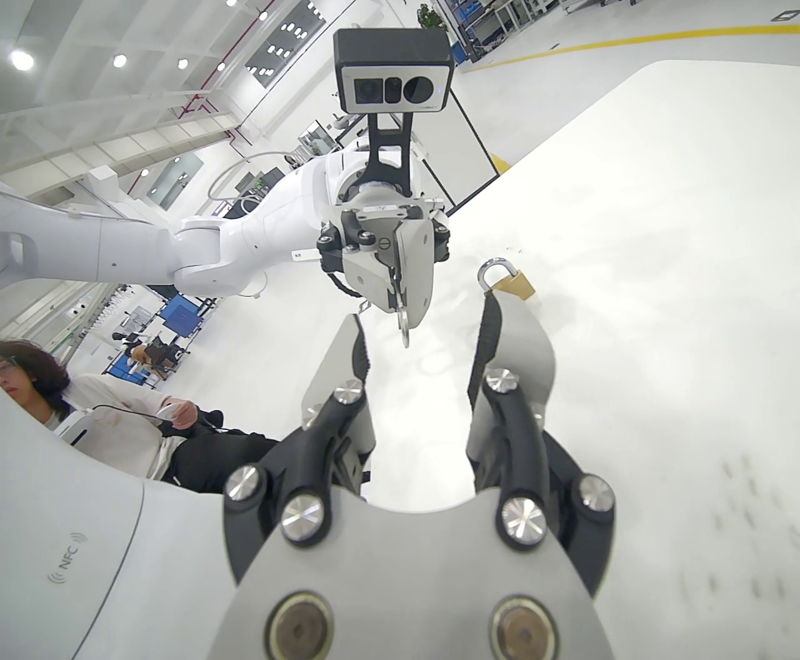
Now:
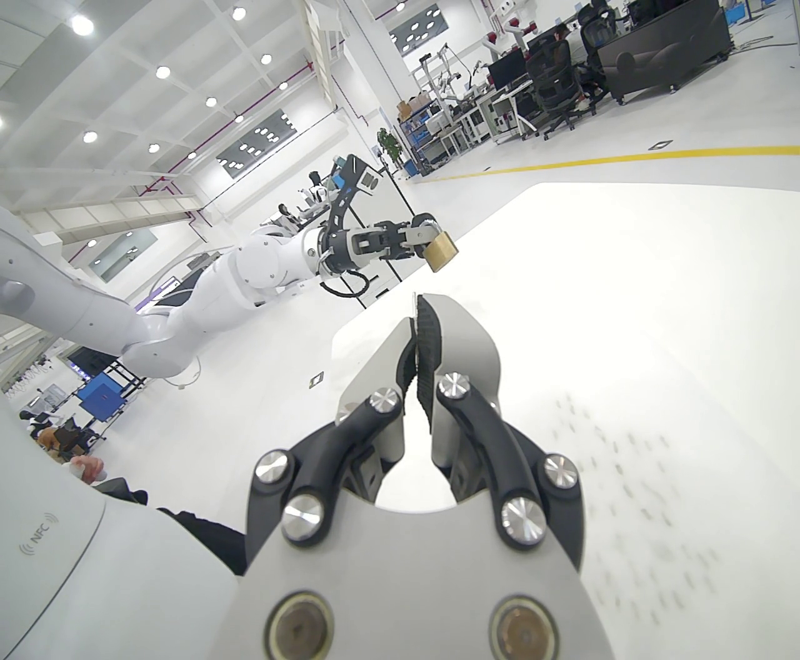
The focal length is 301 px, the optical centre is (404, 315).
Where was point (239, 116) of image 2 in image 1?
[263, 13]
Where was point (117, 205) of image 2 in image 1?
[160, 131]
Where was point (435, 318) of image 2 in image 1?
moved
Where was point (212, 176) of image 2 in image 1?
[244, 88]
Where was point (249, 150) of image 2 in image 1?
[277, 52]
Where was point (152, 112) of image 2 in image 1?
[173, 21]
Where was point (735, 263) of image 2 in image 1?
out of view
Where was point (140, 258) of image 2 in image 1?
[191, 183]
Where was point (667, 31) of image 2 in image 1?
out of view
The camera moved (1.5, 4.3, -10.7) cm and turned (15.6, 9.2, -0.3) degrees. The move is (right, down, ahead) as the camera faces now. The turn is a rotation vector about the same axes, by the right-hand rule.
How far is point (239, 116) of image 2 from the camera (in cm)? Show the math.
Match in image 1: (263, 13)
Lens distortion: too large to triangulate
Estimated depth ≈ 516.8 cm
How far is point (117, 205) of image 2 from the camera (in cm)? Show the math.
Match in image 1: (160, 131)
Lens distortion: too large to triangulate
Estimated depth ≈ 461.1 cm
